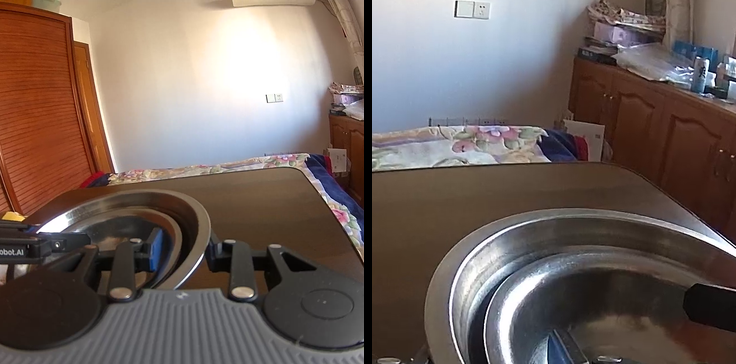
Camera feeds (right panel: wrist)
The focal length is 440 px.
**Which of the smaller steel plate at pixel <623, 332> or the large outer steel plate at pixel <453, 302> is the shorter distance from the camera?**
The large outer steel plate.

**Work out how far point <484, 32> is from the smaller steel plate at pixel <623, 332>.**
Approx. 214.3 centimeters.

**Tell me the distance between the camera and point <615, 79>.**
Approx. 208.5 centimeters.

**State how much farther from the camera point <570, 178> is than point <669, 257>.**
Approx. 28.9 centimeters.

**Depth to point <443, 333>, please.**
Approx. 12.0 centimeters.

**Q: distance between the large outer steel plate at pixel <453, 302> and point <669, 257>?**
Approx. 12.2 centimeters.

